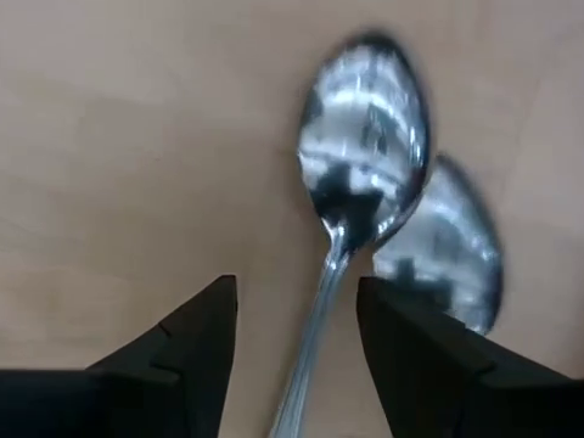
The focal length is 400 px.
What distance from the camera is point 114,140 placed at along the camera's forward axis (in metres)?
0.101

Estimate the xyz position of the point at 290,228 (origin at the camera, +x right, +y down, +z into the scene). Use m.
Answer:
(-0.001, 0.003, 0.113)

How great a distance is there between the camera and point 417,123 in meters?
0.105

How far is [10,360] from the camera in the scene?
10.1cm

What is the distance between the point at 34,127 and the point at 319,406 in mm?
113

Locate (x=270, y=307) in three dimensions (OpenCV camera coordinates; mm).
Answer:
(-6, 26, 114)

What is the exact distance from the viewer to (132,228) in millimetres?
104

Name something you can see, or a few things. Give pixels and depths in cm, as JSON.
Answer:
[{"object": "spoon", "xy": [364, 135], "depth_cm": 10.1}]

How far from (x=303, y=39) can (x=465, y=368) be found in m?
0.089

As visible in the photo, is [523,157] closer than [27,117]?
No

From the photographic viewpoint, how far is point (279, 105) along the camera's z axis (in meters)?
0.109

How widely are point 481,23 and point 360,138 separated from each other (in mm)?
55

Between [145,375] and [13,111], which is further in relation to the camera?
[13,111]

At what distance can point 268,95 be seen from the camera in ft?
0.354

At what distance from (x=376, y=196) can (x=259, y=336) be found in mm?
52

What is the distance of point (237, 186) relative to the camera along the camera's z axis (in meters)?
0.109

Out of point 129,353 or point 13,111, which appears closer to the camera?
point 129,353

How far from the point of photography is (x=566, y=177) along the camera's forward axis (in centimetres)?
12.9
